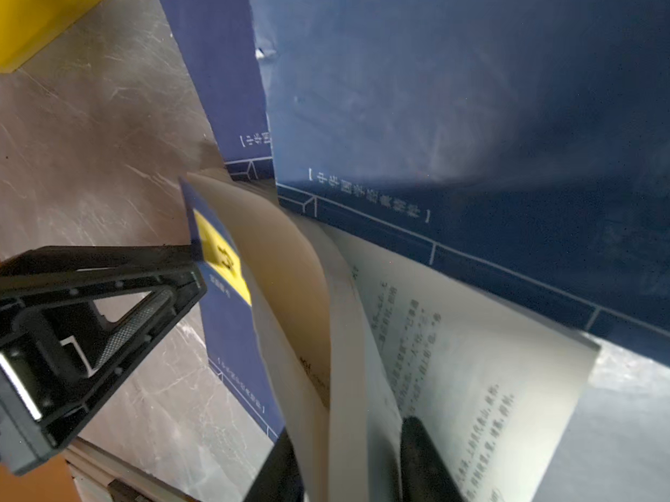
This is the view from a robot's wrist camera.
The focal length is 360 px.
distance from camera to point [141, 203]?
about 10.2 inches
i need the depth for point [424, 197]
about 4.3 inches
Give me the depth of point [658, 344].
about 3.7 inches
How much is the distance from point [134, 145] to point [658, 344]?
about 11.1 inches
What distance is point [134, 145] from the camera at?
about 9.6 inches
